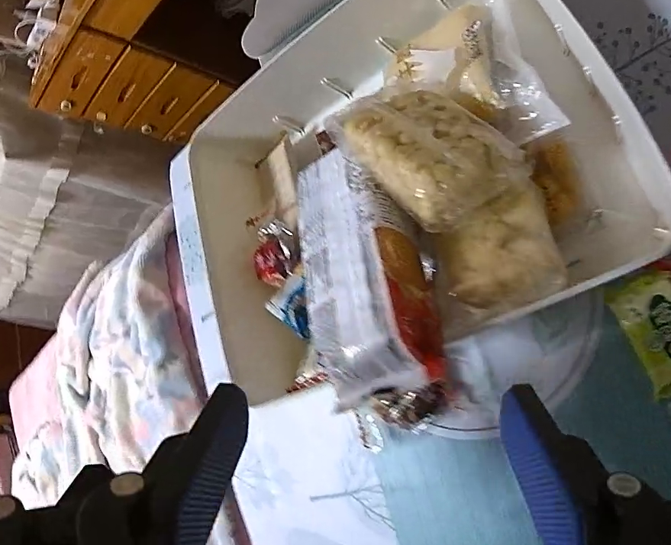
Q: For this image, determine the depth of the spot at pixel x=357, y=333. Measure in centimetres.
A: 22.5 centimetres
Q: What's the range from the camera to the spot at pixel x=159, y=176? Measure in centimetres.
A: 154.7 centimetres
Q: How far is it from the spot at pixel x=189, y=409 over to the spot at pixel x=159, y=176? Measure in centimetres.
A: 106.6 centimetres
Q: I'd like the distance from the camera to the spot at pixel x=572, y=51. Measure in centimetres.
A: 25.8 centimetres
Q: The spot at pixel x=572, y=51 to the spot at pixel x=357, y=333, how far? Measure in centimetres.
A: 23.2 centimetres
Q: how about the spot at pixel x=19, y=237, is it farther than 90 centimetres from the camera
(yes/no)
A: yes
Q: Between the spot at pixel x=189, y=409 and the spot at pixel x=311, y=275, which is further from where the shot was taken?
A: the spot at pixel x=189, y=409
